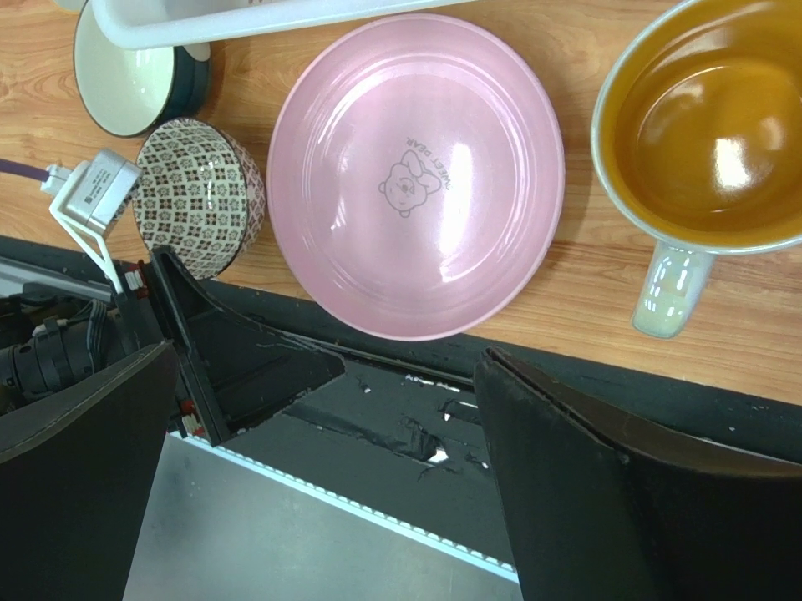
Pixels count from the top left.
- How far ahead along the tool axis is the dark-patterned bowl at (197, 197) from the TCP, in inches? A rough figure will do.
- I'd say 9 in.
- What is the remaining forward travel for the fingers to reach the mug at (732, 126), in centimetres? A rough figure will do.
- 15 cm from the fingertips.
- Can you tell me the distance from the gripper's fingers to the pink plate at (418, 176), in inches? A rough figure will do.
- My estimate: 9 in.
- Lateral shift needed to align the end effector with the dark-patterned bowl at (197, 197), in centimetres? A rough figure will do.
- It comes to 9 cm to the left.
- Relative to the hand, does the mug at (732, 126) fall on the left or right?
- I'm going with right.
